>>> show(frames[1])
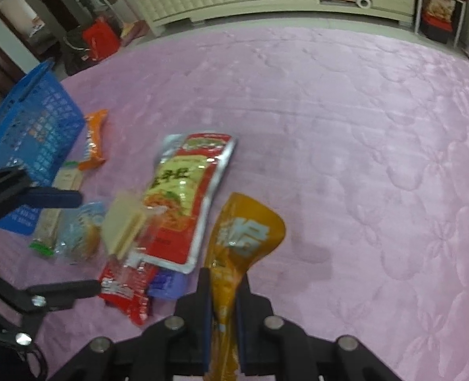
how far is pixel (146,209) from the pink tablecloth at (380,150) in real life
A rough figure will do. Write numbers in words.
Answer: twenty centimetres
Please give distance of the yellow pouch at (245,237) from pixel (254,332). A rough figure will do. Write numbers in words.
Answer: three centimetres
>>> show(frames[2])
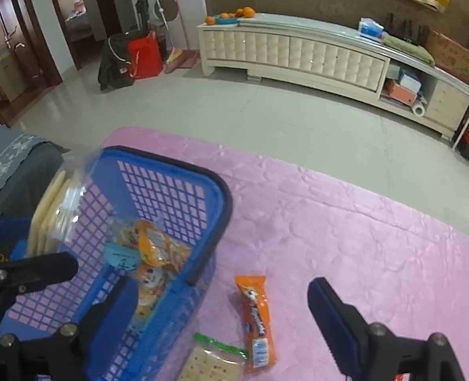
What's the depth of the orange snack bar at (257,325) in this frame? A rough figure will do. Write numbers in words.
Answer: twenty-one centimetres
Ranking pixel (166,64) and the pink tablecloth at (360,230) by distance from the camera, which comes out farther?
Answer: pixel (166,64)
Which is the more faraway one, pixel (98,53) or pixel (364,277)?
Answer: pixel (98,53)
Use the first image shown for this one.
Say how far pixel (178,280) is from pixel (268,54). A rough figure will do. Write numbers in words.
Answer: twenty-eight centimetres
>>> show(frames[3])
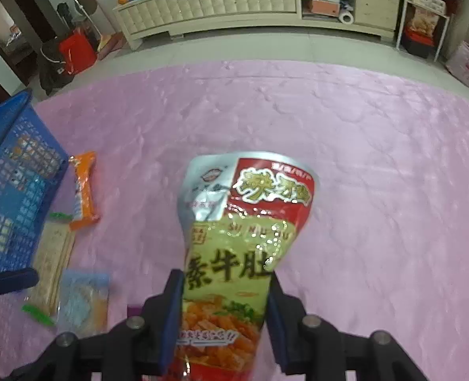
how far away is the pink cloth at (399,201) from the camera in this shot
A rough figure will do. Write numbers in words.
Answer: twenty centimetres
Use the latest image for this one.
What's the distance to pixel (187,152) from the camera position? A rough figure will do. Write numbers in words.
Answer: twenty-six centimetres
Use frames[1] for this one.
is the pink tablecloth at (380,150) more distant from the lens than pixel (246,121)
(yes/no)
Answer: no
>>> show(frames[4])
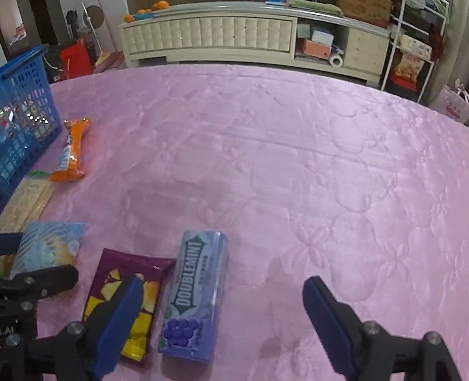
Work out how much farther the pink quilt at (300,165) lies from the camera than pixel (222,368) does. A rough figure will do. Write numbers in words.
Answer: ten centimetres
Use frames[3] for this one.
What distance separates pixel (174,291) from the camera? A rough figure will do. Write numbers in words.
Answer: nine centimetres
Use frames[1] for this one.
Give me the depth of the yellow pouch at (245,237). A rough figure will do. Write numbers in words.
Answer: nine centimetres
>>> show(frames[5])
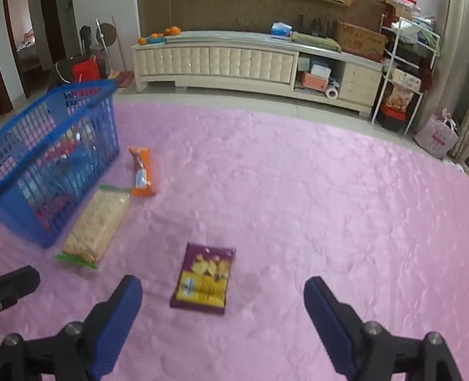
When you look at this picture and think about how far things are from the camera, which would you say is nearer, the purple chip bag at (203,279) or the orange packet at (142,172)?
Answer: the purple chip bag
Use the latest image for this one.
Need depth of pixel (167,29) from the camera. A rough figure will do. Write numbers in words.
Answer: one hundred thirty-four centimetres
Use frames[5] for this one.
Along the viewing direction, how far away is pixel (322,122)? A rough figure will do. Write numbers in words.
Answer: one hundred thirty-three centimetres
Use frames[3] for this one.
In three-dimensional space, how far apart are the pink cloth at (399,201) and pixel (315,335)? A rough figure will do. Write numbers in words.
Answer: nineteen centimetres
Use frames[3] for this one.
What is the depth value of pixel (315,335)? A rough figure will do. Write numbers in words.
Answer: seven centimetres
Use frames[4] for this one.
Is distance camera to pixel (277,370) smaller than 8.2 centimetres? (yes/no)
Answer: no
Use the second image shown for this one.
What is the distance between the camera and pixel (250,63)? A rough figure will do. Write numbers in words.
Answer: one hundred thirty centimetres
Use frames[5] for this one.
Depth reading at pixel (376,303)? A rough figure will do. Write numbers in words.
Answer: twenty-one centimetres
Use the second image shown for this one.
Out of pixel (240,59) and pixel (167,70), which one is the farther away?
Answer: pixel (167,70)
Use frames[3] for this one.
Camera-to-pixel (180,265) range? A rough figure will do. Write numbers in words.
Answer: twenty centimetres
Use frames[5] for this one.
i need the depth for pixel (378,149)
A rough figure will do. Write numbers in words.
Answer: forty-two centimetres
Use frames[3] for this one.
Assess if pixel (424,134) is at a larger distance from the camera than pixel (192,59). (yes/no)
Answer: no
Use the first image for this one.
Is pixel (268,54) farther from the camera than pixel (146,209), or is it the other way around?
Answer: pixel (268,54)
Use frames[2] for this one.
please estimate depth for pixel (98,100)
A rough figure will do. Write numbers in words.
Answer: one hundred forty-seven centimetres
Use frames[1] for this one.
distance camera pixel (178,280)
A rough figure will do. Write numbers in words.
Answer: fifteen centimetres
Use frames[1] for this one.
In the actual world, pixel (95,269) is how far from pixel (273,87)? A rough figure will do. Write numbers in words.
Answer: twenty-six centimetres
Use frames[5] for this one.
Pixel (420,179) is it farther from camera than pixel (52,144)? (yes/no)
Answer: yes
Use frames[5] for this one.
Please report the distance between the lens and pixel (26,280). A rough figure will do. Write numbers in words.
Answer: eight centimetres
